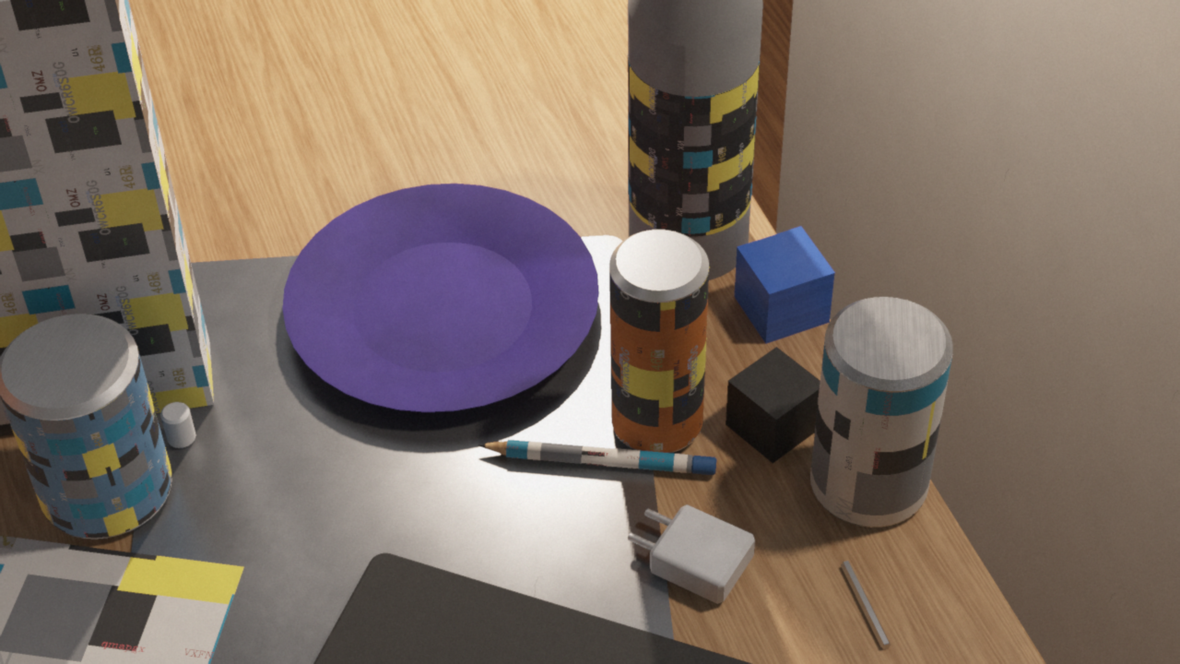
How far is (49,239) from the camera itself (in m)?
1.02

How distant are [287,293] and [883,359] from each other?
0.38m

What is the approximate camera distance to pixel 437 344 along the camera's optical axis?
1.17 metres

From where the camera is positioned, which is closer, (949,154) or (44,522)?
(44,522)

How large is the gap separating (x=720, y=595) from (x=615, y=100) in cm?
41.8

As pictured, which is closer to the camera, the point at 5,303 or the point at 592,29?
the point at 5,303

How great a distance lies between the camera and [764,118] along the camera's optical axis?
263.8 cm

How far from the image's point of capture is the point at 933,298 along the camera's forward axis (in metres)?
1.65

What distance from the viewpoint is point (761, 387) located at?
1094mm

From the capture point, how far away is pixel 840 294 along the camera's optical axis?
1855 millimetres

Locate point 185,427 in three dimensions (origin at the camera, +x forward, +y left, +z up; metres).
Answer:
(1.108, 0.230, -0.054)

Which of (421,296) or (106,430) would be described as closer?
(106,430)

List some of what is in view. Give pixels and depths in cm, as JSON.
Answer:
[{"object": "cylinder", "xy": [178, 424], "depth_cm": 110.3}]

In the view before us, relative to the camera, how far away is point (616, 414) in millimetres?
1101

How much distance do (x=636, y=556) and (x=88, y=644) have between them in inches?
11.64

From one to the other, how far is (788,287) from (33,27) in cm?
45.3

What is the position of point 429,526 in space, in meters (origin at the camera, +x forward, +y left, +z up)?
(1.078, 0.089, -0.107)

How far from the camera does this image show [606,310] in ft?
3.90
